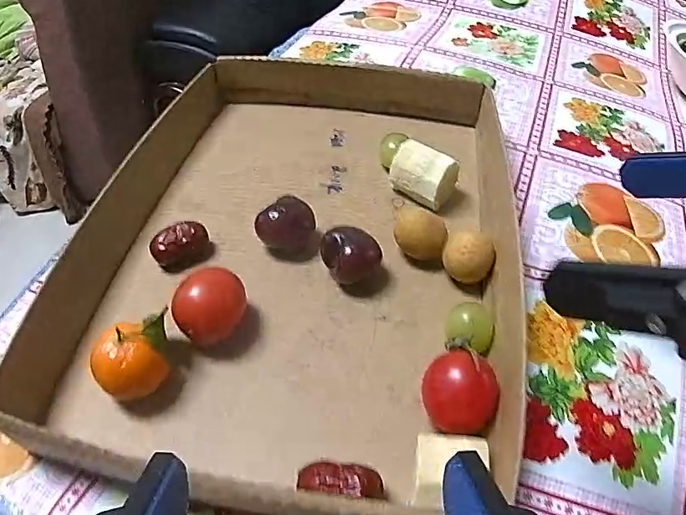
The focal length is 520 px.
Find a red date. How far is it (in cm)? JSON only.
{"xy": [341, 479], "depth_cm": 17.4}
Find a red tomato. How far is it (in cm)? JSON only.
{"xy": [458, 380], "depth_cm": 18.6}
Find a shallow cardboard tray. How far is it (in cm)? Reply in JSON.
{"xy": [319, 373], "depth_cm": 22.3}
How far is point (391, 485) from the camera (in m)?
0.190
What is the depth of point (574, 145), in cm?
33.0
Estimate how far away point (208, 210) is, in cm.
29.2
